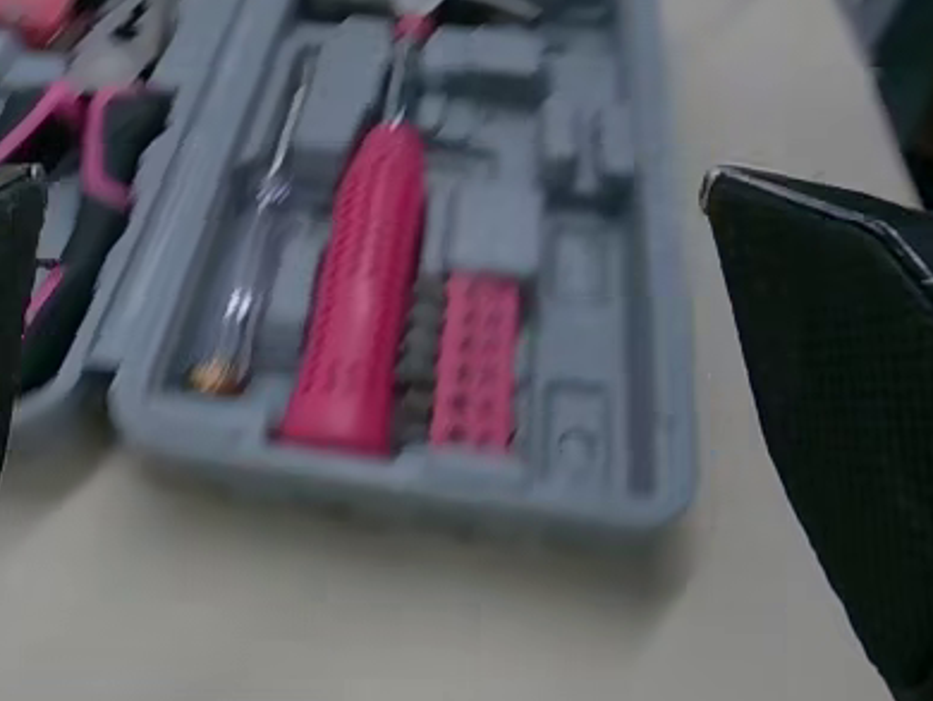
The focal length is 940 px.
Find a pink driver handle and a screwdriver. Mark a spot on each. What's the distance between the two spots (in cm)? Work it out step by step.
Pink driver handle: at (340, 400), depth ≈ 19.4 cm
Screwdriver: at (223, 367), depth ≈ 20.8 cm
Difference in the image plane ≈ 2.6 cm
Depth difference = 20.8 − 19.4 = 1.4 cm
Straight-line distance = √(difference in the image plane² + depth difference²) = √(2.6² + 1.4²) = 3.0 cm
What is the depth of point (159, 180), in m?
0.24
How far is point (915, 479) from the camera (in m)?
0.07
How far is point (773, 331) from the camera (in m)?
0.09
